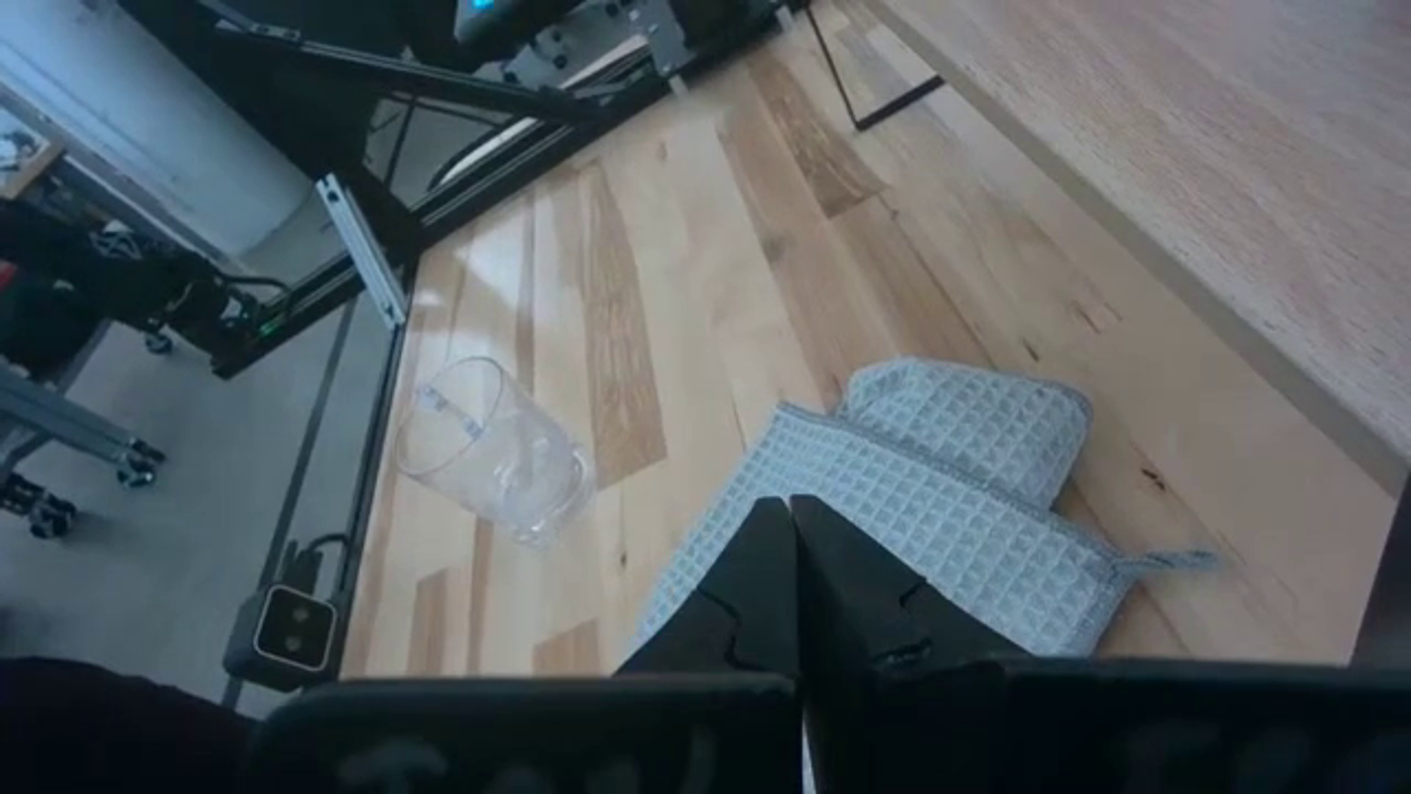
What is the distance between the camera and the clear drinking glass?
40.2 centimeters
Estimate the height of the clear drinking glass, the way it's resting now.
7.5 centimeters
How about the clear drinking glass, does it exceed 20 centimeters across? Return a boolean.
false
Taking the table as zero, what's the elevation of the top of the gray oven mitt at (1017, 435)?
3.9 centimeters
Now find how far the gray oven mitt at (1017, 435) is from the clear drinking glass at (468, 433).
28.5 centimeters
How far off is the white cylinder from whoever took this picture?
325.0 centimeters
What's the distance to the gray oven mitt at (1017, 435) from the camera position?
26.0 centimeters
